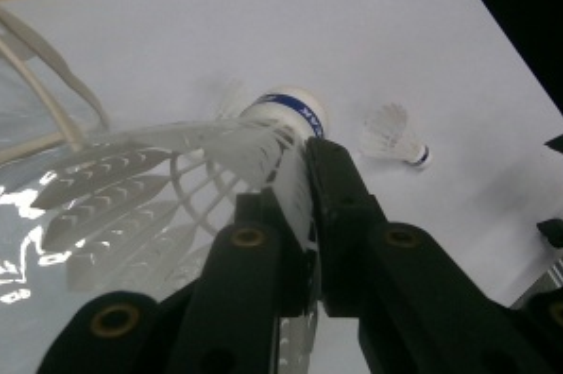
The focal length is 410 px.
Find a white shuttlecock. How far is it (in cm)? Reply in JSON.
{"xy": [390, 140], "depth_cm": 46.3}
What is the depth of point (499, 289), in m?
0.45
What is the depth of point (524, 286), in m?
0.47
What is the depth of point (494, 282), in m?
0.45
